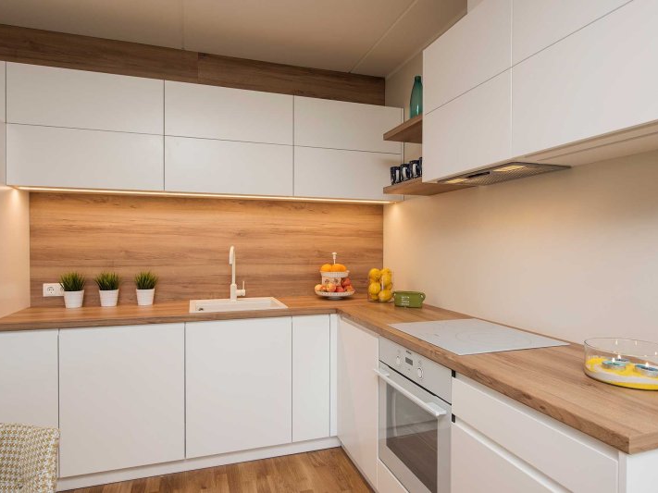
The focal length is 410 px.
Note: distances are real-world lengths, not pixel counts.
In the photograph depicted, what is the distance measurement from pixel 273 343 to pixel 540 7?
6.49 ft

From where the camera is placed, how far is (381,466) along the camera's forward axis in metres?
1.91

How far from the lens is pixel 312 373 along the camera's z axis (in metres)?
2.47

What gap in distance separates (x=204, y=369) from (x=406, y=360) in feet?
3.88

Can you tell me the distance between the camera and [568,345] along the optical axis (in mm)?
1577

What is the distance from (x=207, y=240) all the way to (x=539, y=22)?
2.19 m

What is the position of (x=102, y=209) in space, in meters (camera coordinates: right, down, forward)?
(-1.42, -0.23, 2.57)

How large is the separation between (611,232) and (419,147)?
144 cm

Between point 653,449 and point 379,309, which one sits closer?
point 653,449

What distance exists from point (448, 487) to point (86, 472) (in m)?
1.81

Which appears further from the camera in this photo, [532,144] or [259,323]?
[259,323]

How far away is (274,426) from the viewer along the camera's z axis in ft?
7.86

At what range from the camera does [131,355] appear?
2.15 m

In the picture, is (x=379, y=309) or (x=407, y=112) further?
(x=407, y=112)

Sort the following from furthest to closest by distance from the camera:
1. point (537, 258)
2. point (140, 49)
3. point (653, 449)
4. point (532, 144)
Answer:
1. point (140, 49)
2. point (537, 258)
3. point (532, 144)
4. point (653, 449)

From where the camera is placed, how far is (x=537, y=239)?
181 cm

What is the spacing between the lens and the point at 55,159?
2.22m

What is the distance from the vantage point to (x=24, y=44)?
2422 mm

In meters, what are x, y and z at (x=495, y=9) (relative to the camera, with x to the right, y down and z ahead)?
(0.62, -0.89, 1.54)

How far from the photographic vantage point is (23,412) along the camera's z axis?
201 centimetres

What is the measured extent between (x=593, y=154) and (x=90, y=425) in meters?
2.55

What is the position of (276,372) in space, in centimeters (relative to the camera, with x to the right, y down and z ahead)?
(-31, 73, 239)

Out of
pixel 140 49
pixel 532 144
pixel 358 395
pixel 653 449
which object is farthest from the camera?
pixel 140 49
